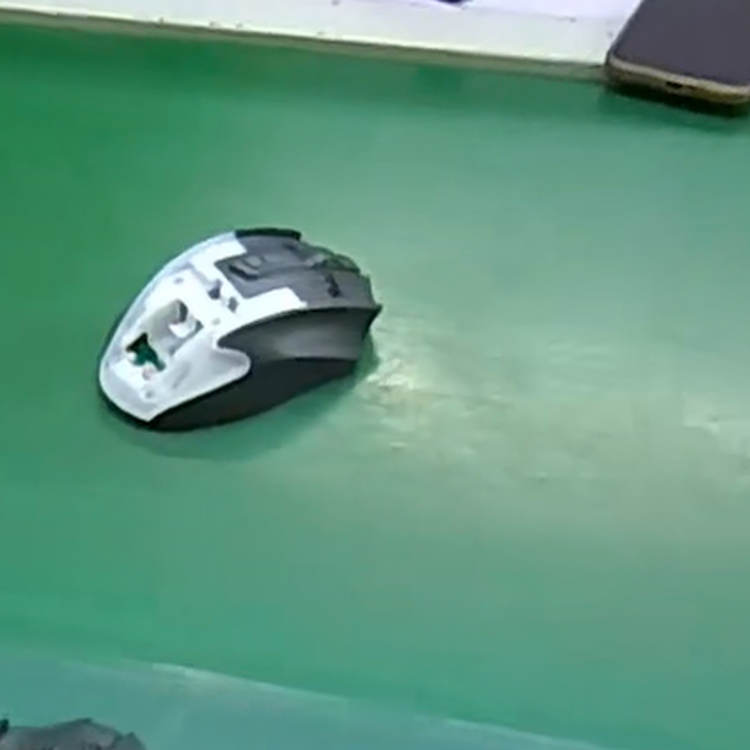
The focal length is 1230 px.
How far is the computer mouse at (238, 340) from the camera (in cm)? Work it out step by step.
Edge pixels: (99, 392), (367, 276)
True size ~ 11.7 cm
Size in pixels = sqrt((367 - 99)**2 + (392 - 276)**2) = 292 px
Depth = focal length * true size / size in pixels = 1230 * 11.7 / 292 = 49.3 cm
